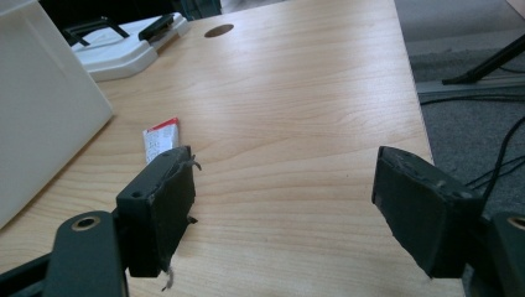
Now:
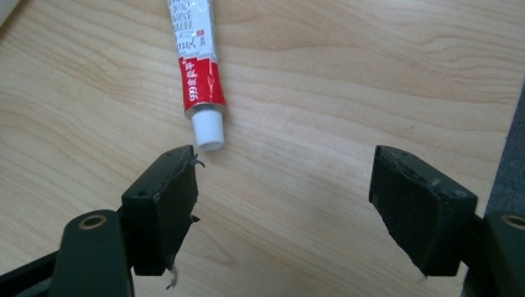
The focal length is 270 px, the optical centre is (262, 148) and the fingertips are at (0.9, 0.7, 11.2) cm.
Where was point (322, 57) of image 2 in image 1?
[261, 152]
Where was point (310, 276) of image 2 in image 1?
out of view
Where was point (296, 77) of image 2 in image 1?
[243, 171]
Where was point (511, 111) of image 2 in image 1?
[426, 140]
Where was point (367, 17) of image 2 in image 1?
[290, 121]
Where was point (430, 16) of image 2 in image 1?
[335, 106]
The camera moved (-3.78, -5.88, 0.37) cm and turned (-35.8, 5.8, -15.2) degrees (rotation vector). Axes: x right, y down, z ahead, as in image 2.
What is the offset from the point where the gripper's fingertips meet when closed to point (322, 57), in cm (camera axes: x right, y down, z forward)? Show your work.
Same point in image 1: (261, 152)
Lens distortion: small
With the camera's turn undone = (261, 152) rotated by (35.8, -5.8, 15.2) degrees = (255, -44)
Shift in y = -44 - 57 = -101 px
Pixels from centre = -44 - 148 = -192 px
Depth = (focal length * move down - pixels from centre * move ahead) / shift = (270 * (-5.88) - (-192) * 0.37) / (-101) = (-1587.6 - (-71.04)) / (-101) = -1516.56 / (-101) = 15.0 cm
Right of the camera = (x - centre x) * depth / focal length = (322 - 262) * 15.0 / 270 = 3.3 cm
Down from the camera = (y - centre y) * depth / focal length = (57 - 148) * 15.0 / 270 = -5.1 cm
Offset = (right, down, depth) - fingertips = (3.3, -5.1, 15.0) - (0.9, 0.7, 11.2) = (2.4, -5.8, 3.8) cm
Would closing now pinch that exact spot? no
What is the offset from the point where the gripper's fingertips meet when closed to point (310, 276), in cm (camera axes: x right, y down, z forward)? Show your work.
Same point in image 1: out of view, so can't triangulate
Depth by eye ~ 12.7 cm
Right of the camera = (x - centre x) * depth / focal length = (310 - 262) * 12.7 / 270 = 2.3 cm
Down from the camera = (y - centre y) * depth / focal length = (276 - 148) * 12.7 / 270 = 6.0 cm
Offset = (right, down, depth) - fingertips = (2.3, 6.0, 12.7) - (0.9, 0.7, 11.2) = (1.4, 5.3, 1.5) cm
Would closing now pinch that exact spot? no
